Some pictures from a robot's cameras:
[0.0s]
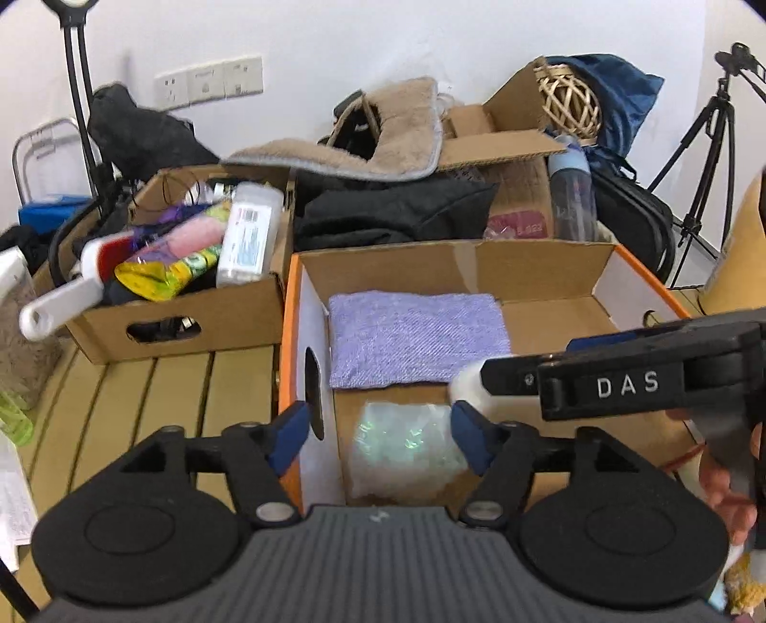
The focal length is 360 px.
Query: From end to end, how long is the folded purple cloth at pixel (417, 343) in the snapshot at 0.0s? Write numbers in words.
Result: Five inches
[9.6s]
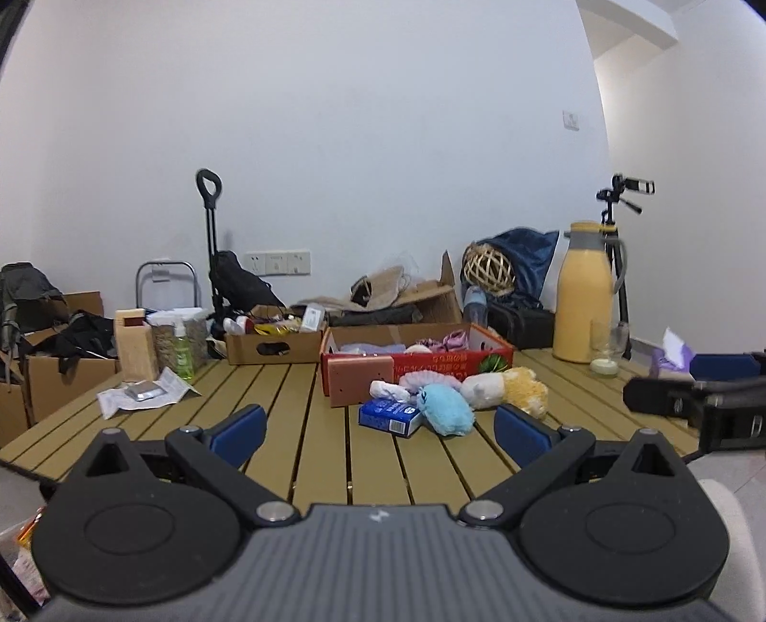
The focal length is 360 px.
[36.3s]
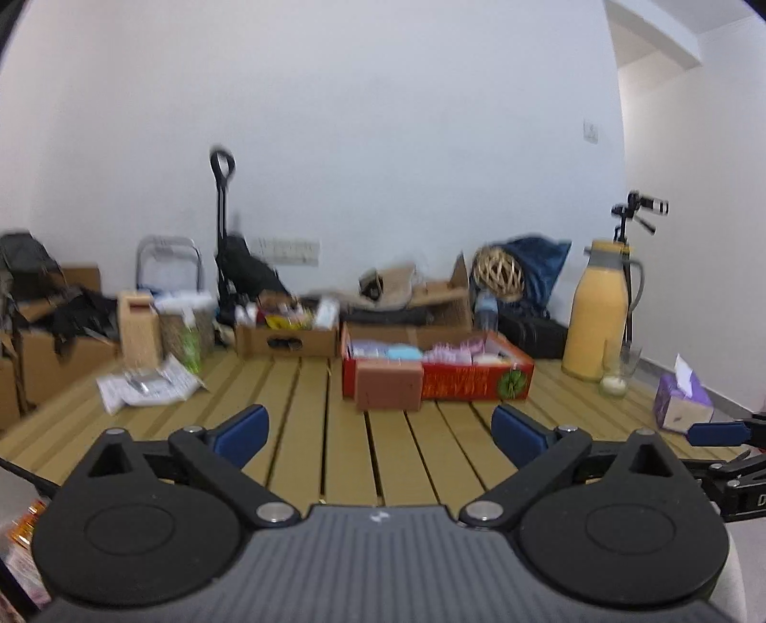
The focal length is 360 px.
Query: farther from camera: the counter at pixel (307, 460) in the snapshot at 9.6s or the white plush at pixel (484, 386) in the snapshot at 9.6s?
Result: The white plush
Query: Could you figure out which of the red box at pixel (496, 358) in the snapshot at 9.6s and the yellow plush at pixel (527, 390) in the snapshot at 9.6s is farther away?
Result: The red box
